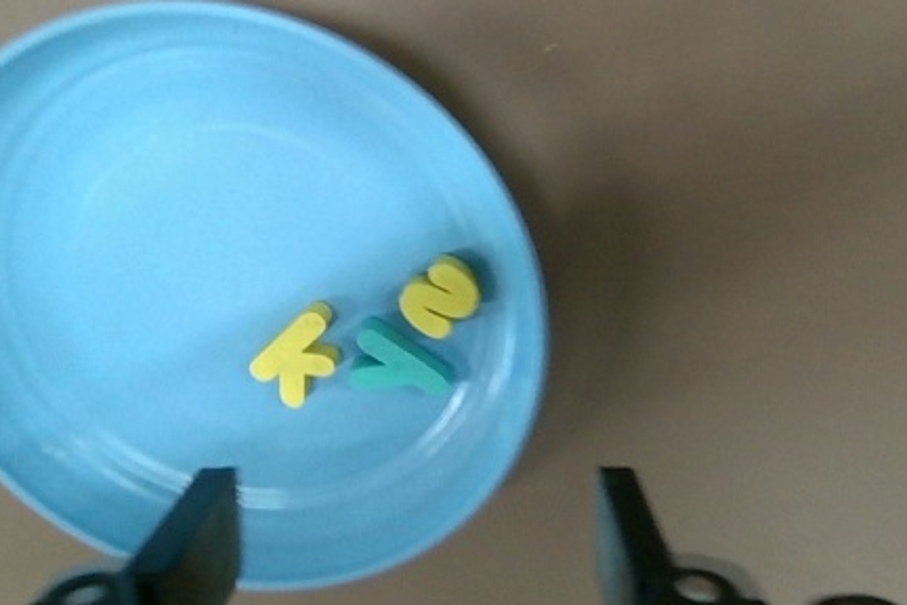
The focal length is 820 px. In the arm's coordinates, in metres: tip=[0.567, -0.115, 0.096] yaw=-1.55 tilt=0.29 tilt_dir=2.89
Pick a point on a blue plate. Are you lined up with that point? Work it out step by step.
Blue plate: pixel (129, 204)
Where the gripper would land: (454, 305)
Offset right in the image ≈ -0.100 m
Offset up in the image ≈ 0.027 m
Image right, in the arm's axes = (cos(yaw), sin(yaw)) = (cos(-1.55), sin(-1.55)) = (0.021, -1.000)
Image up, in the arm's axes = (-sin(yaw), cos(yaw)) = (1.000, 0.021)
Move = offset right × image right + offset up × image up = -0.100 × (0.021, -1.000) + 0.027 × (1.000, 0.021) = (0.025, 0.101) m
New position = tip + move = (0.567, -0.115) + (0.025, 0.101) = (0.592, -0.014) m
Distance to move = √(0.025² + 0.101²) = 0.104 m
Lined up (within 0.02 m)? 0.104 ≥ 0.02, so no
